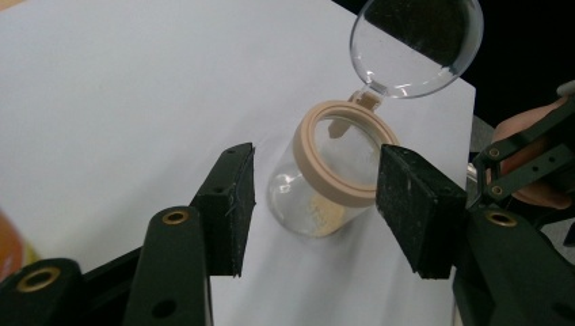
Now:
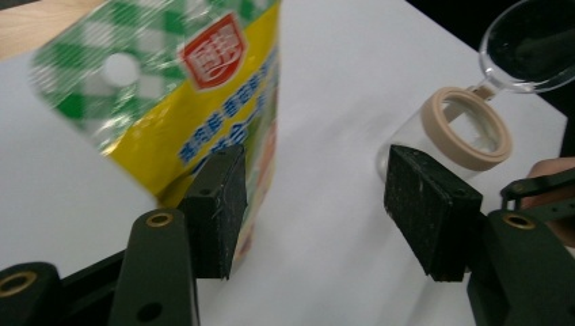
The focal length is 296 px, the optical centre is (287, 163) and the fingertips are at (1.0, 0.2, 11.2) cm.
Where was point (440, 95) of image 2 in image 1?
[314, 115]
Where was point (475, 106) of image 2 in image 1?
[361, 119]
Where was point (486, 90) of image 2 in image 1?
[370, 97]
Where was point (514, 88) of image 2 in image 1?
[397, 94]
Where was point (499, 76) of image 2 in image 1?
[380, 80]
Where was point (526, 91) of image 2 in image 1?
[410, 96]
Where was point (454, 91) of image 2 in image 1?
[335, 106]
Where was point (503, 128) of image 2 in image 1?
[392, 139]
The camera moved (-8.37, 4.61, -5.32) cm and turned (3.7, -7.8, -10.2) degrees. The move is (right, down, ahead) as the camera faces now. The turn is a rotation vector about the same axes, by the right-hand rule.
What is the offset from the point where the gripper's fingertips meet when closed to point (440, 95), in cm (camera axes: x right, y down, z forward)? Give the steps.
Same point in image 1: (314, 115)
Lens distortion: small
Without the rotation = (314, 115) rotated by (-3.7, 7.8, 10.2) degrees = (361, 143)
Shift in x = 361 - 440 = -79 px
Pixels from centre = 361 - 287 = 74 px
Depth = (focal length * move right - pixels from centre * move ahead) / shift = (296 * (-8.37) - 74 * (-5.32)) / (-79) = (-2477.52 - (-393.68)) / (-79) = -2083.84 / (-79) = 26.4 cm
Right of the camera = (x - centre x) * depth / focal length = (440 - 287) * 26.4 / 296 = 13.6 cm
Down from the camera = (y - centre y) * depth / focal length = (95 - 163) * 26.4 / 296 = -6.1 cm
Offset = (right, down, depth) - fingertips = (13.6, -6.1, 26.4) - (1.0, 0.2, 11.2) = (12.6, -6.3, 15.2) cm
Between the fingers? no
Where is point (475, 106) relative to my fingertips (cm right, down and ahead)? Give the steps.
Same point in image 1: (361, 119)
Lens distortion: small
Without the rotation = (361, 119) rotated by (-3.7, 7.8, 10.2) degrees = (410, 155)
Shift in x = 410 - 475 = -65 px
Pixels from centre = 410 - 287 = 123 px
Depth = (focal length * move right - pixels from centre * move ahead) / shift = (296 * (-8.37) - 123 * (-5.32)) / (-65) = (-2477.52 - (-654.36)) / (-65) = -1823.16 / (-65) = 28.0 cm
Right of the camera ~ 18.0 cm
Down from the camera ~ -5.5 cm
Offset = (right, down, depth) - fingertips = (18.0, -5.5, 28.0) - (1.0, 0.2, 11.2) = (17.0, -5.7, 16.8) cm
Between the fingers? no
